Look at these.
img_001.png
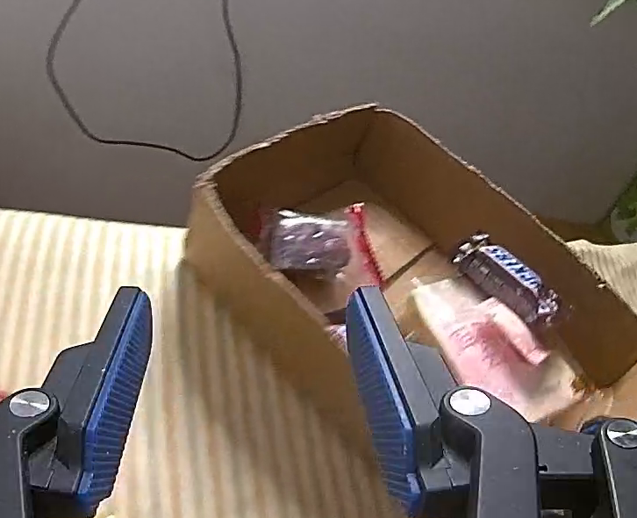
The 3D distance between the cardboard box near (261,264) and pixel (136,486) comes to 11.4 centimeters.
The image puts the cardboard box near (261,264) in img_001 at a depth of 23.6 centimeters.
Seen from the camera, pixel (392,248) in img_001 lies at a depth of 35.3 centimeters.
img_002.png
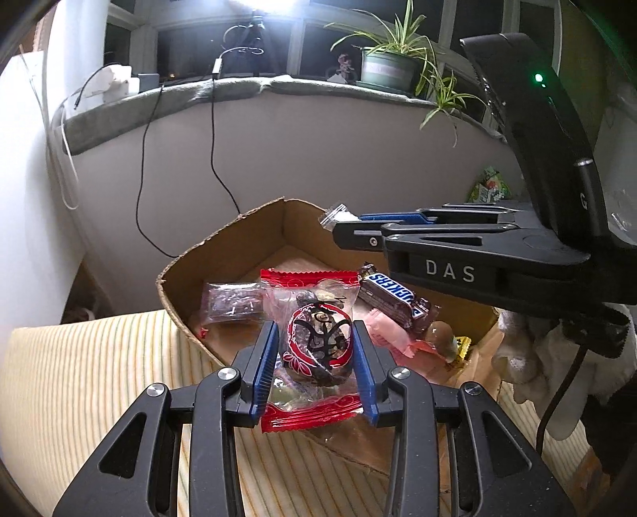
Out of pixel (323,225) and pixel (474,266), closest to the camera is pixel (474,266).
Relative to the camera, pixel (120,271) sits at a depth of 45.7 centimeters.
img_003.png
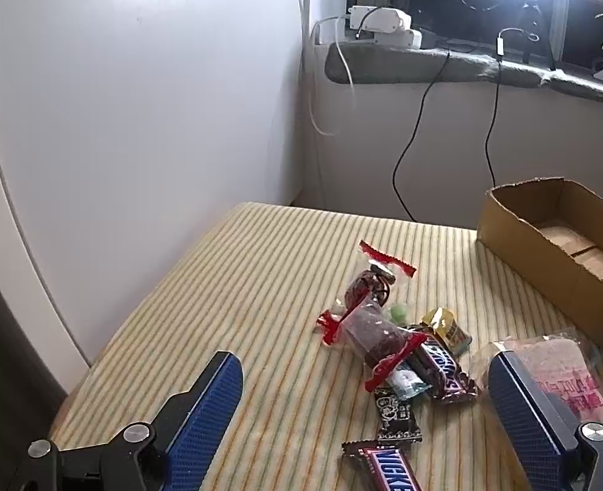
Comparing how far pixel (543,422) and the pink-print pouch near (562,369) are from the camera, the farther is the pink-print pouch near (562,369).
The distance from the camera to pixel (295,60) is 64.0 centimeters.
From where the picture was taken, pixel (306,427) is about 22.4 centimeters away.
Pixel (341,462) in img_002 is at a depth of 13.2 centimeters.
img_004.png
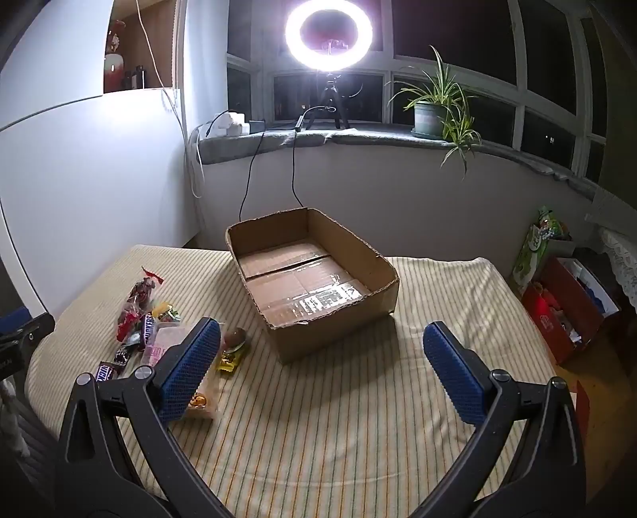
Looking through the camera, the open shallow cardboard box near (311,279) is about 37.1 centimeters away.
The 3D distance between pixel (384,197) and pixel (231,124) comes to 49.3 centimeters.
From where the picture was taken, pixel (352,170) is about 63.1 centimeters away.
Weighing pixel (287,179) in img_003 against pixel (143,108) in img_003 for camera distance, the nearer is pixel (143,108) in img_003.
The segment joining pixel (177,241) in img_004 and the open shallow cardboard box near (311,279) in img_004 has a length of 54.7 centimeters.
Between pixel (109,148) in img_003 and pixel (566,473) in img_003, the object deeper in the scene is pixel (109,148) in img_003.
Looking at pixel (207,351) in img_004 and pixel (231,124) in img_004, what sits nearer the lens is pixel (207,351) in img_004.
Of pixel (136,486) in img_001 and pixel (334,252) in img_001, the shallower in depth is pixel (136,486) in img_001.
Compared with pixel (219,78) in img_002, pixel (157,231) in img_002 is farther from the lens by 11.7 centimeters.
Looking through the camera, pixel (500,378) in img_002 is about 12.2 centimeters away.
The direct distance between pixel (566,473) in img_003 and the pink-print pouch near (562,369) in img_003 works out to 20.0 centimeters.
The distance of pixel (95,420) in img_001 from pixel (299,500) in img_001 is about 18.0 centimeters.
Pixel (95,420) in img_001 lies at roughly 7.6 centimeters from the camera.
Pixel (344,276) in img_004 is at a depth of 37.6 centimeters.
